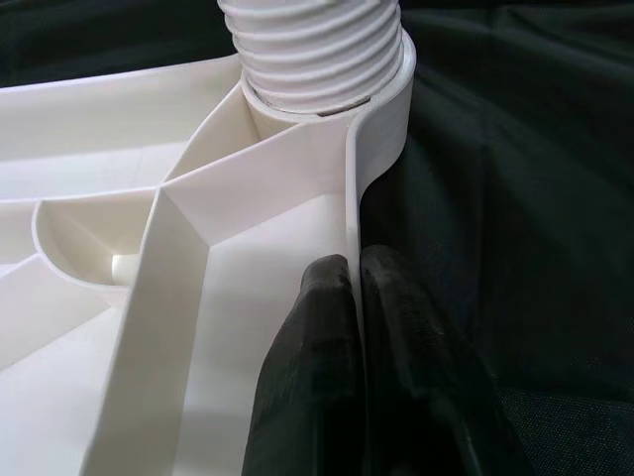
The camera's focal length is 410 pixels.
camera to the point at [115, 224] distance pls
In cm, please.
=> Along the camera's viewing axis, the point at [115, 224] is 16.0 centimetres out.
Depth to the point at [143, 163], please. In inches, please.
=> The point at [143, 163] is at a depth of 8.4 inches.
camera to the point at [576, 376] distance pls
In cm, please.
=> The range from the camera to the point at [576, 376] is 12.1 centimetres.
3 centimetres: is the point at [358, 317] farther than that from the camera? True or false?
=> True.
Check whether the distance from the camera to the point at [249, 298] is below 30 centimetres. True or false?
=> True.
